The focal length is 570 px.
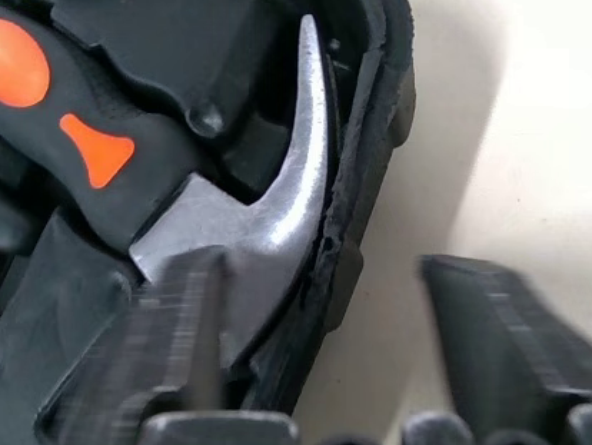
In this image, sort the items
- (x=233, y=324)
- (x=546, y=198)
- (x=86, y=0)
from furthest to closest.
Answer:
1. (x=86, y=0)
2. (x=546, y=198)
3. (x=233, y=324)

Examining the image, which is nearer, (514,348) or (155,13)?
(514,348)

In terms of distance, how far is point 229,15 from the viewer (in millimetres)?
129

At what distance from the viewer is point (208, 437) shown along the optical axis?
53 millimetres

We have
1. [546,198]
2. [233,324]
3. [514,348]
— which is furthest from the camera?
[546,198]

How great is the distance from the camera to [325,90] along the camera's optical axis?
0.107 m

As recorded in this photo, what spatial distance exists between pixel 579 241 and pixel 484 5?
6.0cm

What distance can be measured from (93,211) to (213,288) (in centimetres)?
4.5

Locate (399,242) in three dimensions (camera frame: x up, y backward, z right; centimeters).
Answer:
(-0.5, -12.8, 2.3)

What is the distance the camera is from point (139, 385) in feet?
0.207

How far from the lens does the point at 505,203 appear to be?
12.2 centimetres

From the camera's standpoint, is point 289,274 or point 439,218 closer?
point 289,274

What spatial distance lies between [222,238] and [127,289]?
0.076 feet

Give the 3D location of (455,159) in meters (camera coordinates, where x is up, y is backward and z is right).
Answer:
(0.014, -0.127, 0.035)

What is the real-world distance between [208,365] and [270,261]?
0.112 ft

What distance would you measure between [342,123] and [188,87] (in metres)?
0.035

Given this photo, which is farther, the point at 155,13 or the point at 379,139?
the point at 155,13

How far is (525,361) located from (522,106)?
7.6 centimetres

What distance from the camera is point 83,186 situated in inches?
4.91

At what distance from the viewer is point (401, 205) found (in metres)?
0.129

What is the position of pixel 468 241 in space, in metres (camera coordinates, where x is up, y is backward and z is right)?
(-0.004, -0.122, 0.037)

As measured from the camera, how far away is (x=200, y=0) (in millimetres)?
134

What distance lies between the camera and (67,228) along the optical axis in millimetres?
120
